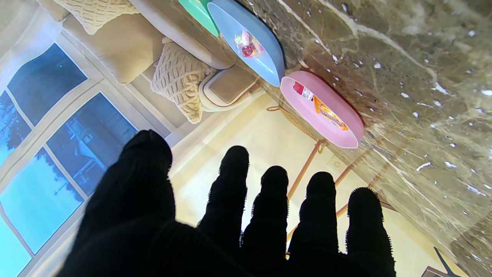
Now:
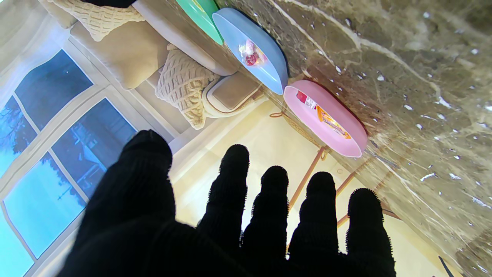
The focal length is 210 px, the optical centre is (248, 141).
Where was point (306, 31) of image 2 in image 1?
[302, 19]
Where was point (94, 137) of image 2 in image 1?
[89, 132]
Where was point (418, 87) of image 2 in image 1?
[415, 74]
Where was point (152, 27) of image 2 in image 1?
[146, 19]
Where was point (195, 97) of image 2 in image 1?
[191, 91]
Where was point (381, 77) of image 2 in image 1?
[378, 65]
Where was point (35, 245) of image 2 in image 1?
[32, 241]
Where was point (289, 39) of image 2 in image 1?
[285, 28]
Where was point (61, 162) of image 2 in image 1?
[56, 158]
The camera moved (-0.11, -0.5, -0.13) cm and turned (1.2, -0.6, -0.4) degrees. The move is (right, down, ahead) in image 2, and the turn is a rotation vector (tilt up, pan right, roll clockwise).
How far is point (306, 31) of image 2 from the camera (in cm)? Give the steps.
In image 1: (302, 19)
Lens distortion: small
With the camera's turn undone = (302, 19) rotated by (-1.2, 0.6, 0.4) degrees = (305, 25)
Parallax in y = 25 − 31 = -6 px, too small to triangulate
Estimated depth ≈ 18.3 cm
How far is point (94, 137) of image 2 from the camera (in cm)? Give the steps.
In image 1: (89, 132)
Lens distortion: small
With the camera's turn undone = (89, 132) rotated by (-1.2, 0.6, 0.4) degrees = (93, 135)
Parallax in y = 135 − 137 = -2 px, too small to triangulate
Estimated depth ≈ 57.3 cm
